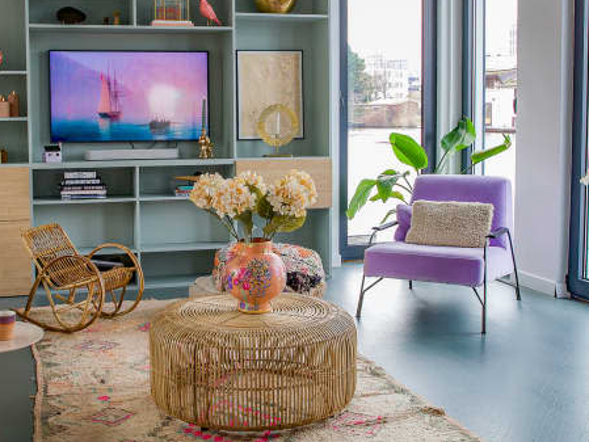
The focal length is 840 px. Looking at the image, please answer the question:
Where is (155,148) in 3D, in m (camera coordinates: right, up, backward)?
(-1.03, 0.53, -6.16)

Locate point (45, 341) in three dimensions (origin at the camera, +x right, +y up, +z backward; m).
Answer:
(-1.36, -0.66, -4.55)

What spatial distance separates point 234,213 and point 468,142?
3.46 m

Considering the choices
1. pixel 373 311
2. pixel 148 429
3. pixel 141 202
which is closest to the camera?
pixel 148 429

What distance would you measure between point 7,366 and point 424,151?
12.8ft

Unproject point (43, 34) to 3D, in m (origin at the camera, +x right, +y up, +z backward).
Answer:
(-1.79, 1.33, -5.92)

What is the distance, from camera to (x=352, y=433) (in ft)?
10.6

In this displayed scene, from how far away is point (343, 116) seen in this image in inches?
272

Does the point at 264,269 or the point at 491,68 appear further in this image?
the point at 491,68

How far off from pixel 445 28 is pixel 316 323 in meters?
4.32

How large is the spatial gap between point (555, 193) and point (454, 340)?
158cm

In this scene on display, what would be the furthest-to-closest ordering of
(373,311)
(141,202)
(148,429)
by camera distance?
1. (141,202)
2. (373,311)
3. (148,429)

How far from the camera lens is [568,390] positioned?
381 centimetres

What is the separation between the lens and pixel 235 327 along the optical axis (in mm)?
3250

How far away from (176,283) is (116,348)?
5.18 feet

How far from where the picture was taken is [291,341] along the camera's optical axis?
3.15m

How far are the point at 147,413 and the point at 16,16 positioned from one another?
11.8 ft

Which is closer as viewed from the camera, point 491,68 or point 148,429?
point 148,429

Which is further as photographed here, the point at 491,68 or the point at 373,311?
the point at 491,68

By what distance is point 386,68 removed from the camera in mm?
7007

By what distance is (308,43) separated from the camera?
6.57m

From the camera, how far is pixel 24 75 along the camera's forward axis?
5.82 m

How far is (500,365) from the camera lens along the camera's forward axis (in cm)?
418
